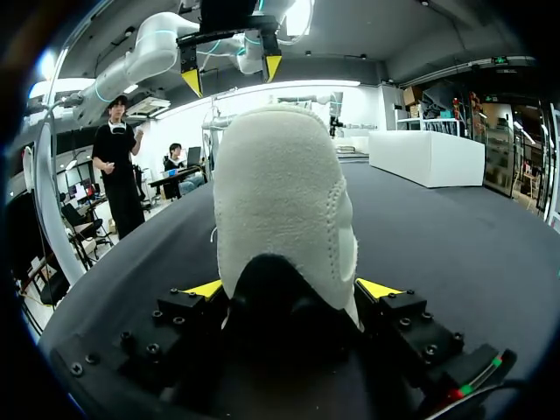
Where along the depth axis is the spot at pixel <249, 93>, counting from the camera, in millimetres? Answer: 3944 mm
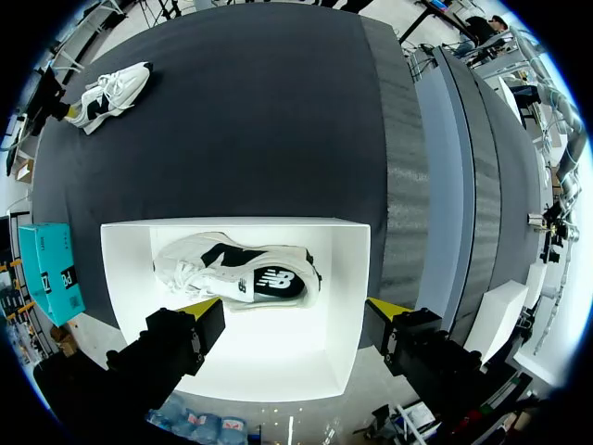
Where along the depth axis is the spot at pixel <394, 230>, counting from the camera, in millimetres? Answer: 374 mm
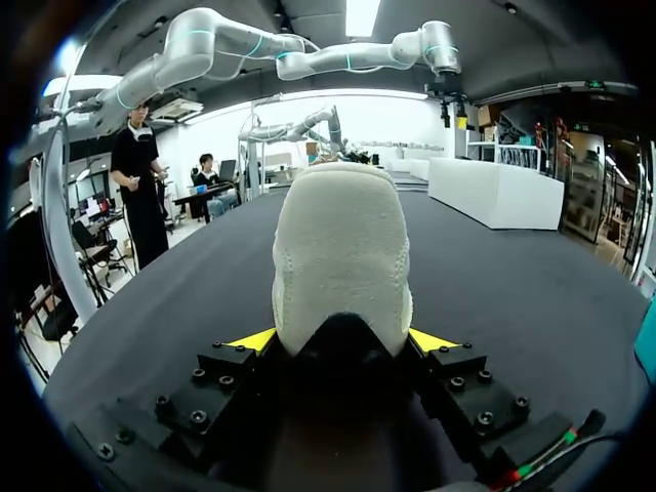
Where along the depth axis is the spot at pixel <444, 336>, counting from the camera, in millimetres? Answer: 148 mm
